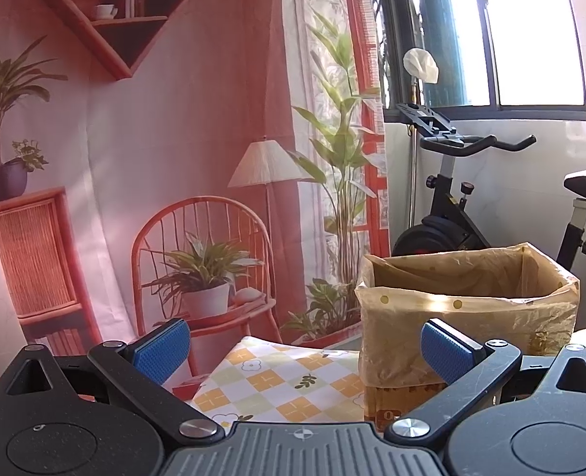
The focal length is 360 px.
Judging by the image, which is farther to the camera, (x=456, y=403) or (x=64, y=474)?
(x=456, y=403)

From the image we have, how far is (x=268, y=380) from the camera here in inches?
25.05

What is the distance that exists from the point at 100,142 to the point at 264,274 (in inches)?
23.02

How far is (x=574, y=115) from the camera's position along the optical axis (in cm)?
103.1

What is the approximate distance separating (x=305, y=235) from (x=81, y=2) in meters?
0.934

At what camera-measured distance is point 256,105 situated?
3.093 ft

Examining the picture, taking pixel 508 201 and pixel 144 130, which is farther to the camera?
pixel 508 201

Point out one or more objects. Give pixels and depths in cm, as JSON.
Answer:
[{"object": "checked cloth", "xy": [281, 386], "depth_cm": 61.3}]

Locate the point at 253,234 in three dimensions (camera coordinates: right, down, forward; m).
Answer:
(-0.110, -0.009, 1.012)

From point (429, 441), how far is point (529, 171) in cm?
151.1

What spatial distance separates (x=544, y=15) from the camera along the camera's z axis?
104.5 cm

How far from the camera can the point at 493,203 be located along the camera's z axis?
4.640 ft

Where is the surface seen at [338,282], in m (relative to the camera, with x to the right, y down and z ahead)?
(0.155, 0.152, 1.214)

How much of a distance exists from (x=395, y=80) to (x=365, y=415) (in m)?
1.788

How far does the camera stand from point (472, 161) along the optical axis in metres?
1.463

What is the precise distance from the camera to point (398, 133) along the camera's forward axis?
65.58 inches

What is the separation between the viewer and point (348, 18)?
105.8cm

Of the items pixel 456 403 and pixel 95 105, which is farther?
pixel 95 105
